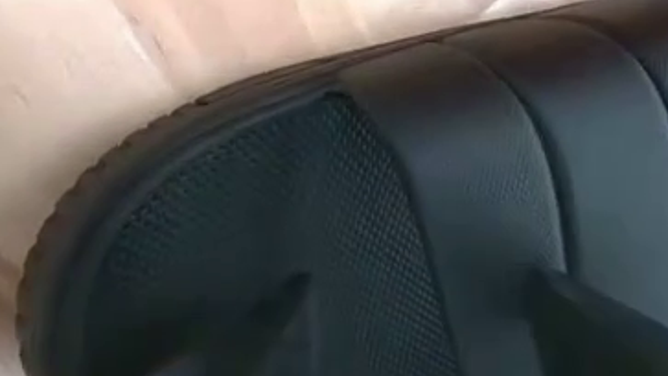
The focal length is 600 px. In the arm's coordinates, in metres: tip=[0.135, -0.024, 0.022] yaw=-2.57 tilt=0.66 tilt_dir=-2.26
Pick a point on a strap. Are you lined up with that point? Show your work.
Strap: at (446, 113)
Spot straight below the gripper: (435, 290)
Offset right in the image ≈ 0.000 m
Offset up in the image ≈ 0.032 m
Image right, in the arm's axes = (cos(yaw), sin(yaw)) = (cos(-2.57), sin(-2.57)) = (-0.841, -0.541)
Image up, in the arm's axes = (-sin(yaw), cos(yaw)) = (0.541, -0.841)
Move = offset right × image right + offset up × image up = 0.000 × (-0.841, -0.541) + 0.032 × (0.541, -0.841) = (0.017, -0.027) m
Goal = tip + move = (0.135, -0.024) + (0.017, -0.027) = (0.152, -0.051) m
Length of the move = √(0.017² + (-0.027)²) = 0.032 m
Lined up (within 0.02 m)? 0.032 ≥ 0.02, so no
